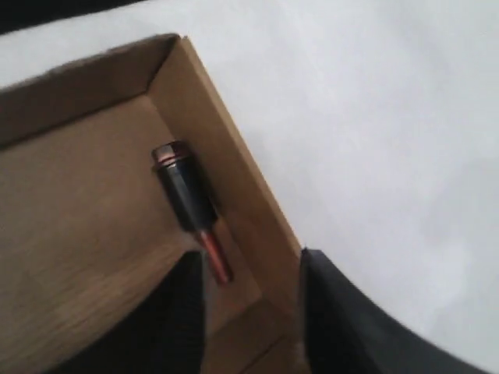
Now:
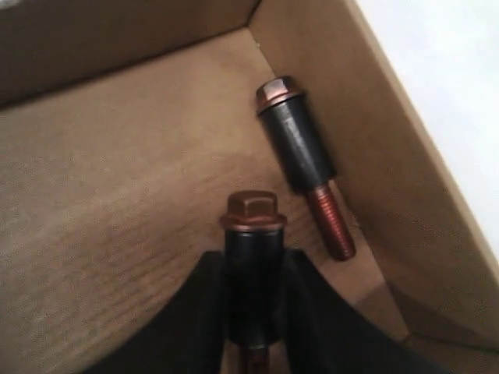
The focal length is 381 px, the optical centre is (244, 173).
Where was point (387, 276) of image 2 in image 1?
[261, 295]
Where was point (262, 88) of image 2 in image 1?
[155, 151]
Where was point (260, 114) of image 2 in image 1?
[156, 171]
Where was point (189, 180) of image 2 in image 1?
[95, 226]
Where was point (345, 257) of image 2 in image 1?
[225, 283]
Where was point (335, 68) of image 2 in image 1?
[209, 142]
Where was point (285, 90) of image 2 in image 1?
[173, 155]
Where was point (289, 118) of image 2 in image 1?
[178, 176]
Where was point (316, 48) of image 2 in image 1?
[195, 125]
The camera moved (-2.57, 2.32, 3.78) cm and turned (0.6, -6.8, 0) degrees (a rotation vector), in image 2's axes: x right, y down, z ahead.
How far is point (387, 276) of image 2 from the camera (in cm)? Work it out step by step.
In image 1: (261, 295)
Lens distortion: small
Corrected for the turn = (261, 295) rotated by (-0.6, 6.8, 0) degrees = (307, 301)
Shift in x = 307 - 387 = -80 px
Pixels from centre = 307 - 244 = 63 px
Depth = (focal length * move right - pixels from centre * move ahead) / shift = (381 * (-2.57) - 63 * 3.78) / (-80) = (-979.17 - 238.14) / (-80) = -1217.31 / (-80) = 15.2 cm
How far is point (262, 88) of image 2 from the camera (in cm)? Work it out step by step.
In image 1: (155, 151)
Lens distortion: small
Corrected for the turn = (155, 151) rotated by (-0.6, 6.8, 0) degrees = (202, 155)
Shift in y = 155 - 88 = 67 px
Pixels from centre = 155 - 173 = -18 px
Depth = (focal length * move down - pixels from centre * move ahead) / shift = (381 * 2.32 - (-18) * 3.78) / 67 = (883.92 - (-68.04)) / 67 = 951.96 / 67 = 14.2 cm
